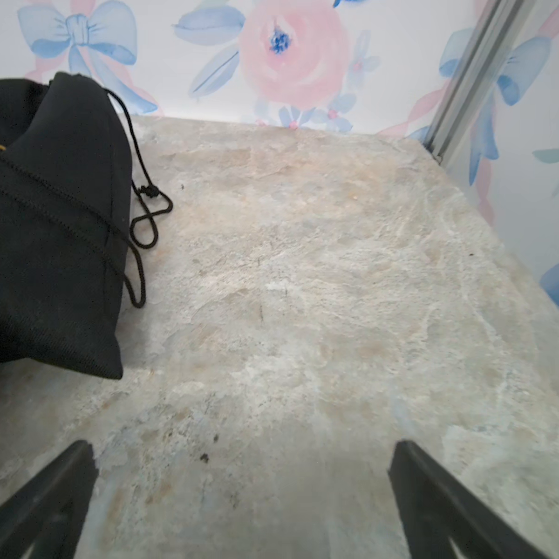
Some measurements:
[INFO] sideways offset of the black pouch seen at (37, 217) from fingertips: left: 11.0 cm
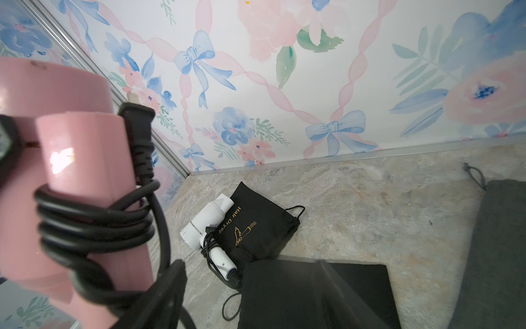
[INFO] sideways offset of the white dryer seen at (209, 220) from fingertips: left: 12.2 cm
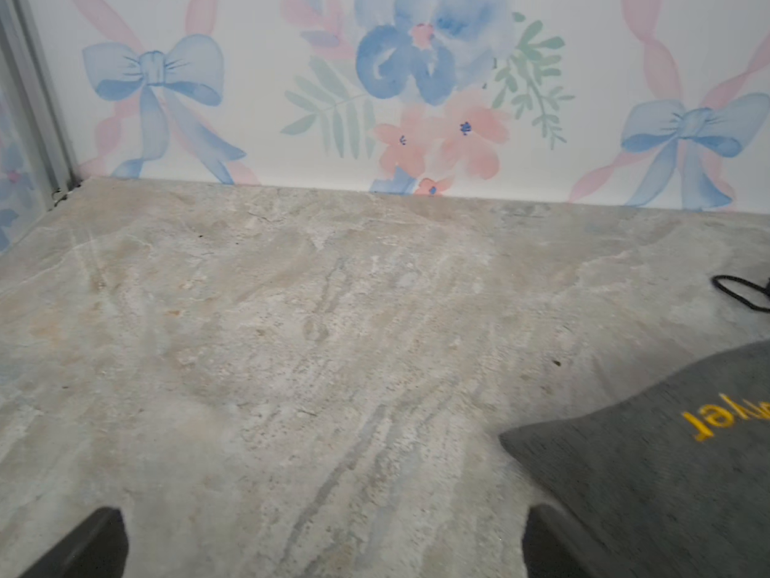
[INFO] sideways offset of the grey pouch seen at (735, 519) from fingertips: right: 13.9 cm
